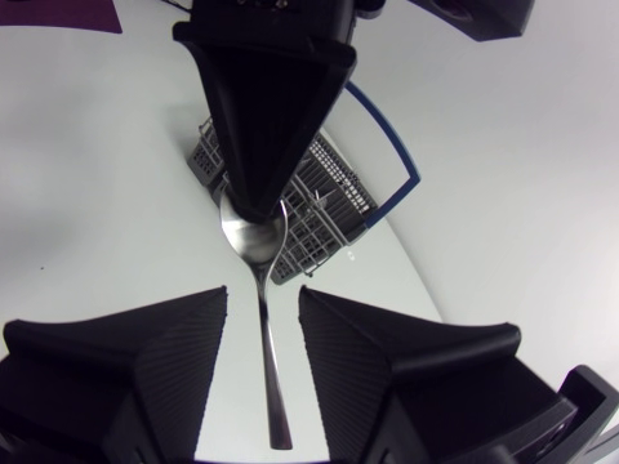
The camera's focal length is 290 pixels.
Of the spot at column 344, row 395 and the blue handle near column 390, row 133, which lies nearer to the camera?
spot at column 344, row 395

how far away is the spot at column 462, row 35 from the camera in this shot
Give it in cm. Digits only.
55.0

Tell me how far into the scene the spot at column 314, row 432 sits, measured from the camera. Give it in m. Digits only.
0.283

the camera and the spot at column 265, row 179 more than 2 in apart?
Yep.

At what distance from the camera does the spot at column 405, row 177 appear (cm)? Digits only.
72.7

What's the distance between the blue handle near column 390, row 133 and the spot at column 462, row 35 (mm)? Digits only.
554

